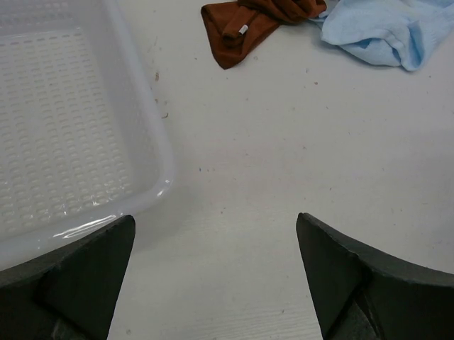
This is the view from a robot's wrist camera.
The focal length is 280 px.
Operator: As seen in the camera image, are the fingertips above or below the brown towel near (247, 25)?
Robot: below
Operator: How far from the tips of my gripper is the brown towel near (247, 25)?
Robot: 15.6 in
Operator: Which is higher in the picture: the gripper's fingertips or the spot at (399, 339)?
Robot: the gripper's fingertips
